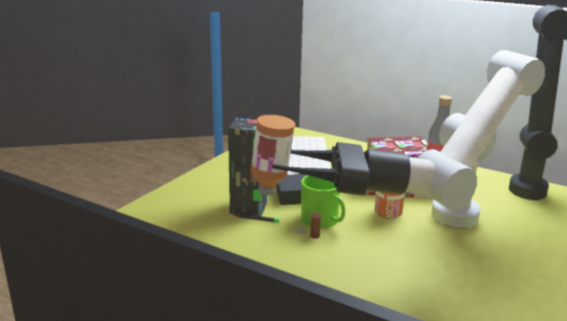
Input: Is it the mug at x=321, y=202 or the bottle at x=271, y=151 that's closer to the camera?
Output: That would be the bottle.
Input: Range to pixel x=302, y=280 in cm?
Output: Looks like 66.1 cm.
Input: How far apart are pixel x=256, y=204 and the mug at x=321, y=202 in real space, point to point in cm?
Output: Roughly 15.2 cm in a straight line.
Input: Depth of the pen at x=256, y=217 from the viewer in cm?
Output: 117.7 cm from the camera.
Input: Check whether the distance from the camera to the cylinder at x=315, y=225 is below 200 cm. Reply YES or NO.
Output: YES
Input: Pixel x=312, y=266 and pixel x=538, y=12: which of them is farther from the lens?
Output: That's pixel x=538, y=12.
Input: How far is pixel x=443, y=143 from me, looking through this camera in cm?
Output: I'd say 115.0 cm.
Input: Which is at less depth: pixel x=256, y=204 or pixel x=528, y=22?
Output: Should be pixel x=256, y=204.
